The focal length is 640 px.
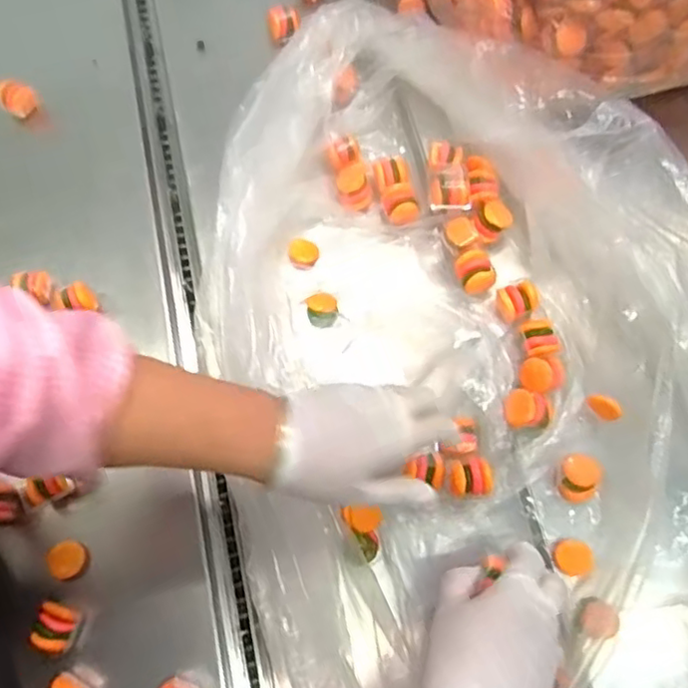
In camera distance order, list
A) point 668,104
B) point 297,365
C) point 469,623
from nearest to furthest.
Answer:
point 469,623
point 297,365
point 668,104

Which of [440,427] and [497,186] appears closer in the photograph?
[440,427]

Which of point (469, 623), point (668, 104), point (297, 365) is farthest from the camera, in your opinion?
point (668, 104)

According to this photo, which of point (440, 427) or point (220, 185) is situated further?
point (220, 185)

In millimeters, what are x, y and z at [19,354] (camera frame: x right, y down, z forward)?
(-167, 5, 330)

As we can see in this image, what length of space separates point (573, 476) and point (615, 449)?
1.99 inches

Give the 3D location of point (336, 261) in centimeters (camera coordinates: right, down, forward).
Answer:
(-0.7, -7.8, 60.9)

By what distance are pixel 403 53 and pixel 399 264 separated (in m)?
0.198

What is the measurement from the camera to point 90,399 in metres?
0.345

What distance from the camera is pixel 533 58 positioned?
1.713 ft

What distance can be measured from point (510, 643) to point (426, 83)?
1.552ft

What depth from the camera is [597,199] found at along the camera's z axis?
1.578ft

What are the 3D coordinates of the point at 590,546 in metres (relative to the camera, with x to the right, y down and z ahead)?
(0.194, 0.159, 0.504)

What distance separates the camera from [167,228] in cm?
63.9

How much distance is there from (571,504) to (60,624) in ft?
1.330

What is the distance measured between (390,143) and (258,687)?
20.04 inches

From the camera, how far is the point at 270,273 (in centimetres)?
54.5

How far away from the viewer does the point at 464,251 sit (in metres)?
0.563

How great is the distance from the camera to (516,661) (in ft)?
1.288

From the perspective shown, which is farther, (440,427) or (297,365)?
(297,365)

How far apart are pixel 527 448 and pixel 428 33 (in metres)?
0.377

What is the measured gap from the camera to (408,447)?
1.400ft

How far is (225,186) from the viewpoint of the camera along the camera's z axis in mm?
575
